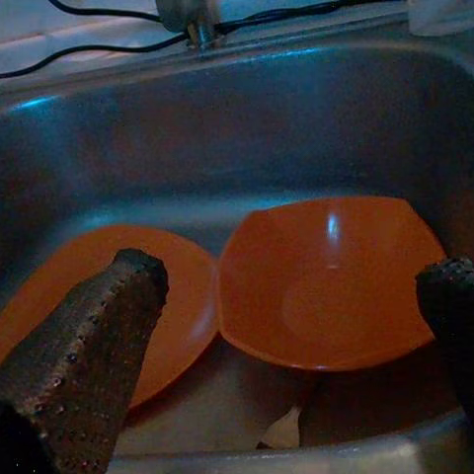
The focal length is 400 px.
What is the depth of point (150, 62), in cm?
40.5
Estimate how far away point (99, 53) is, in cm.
46.1
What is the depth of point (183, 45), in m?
0.427
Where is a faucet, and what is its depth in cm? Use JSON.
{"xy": [182, 15], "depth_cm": 36.6}
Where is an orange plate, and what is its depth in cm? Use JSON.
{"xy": [318, 285], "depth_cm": 35.2}
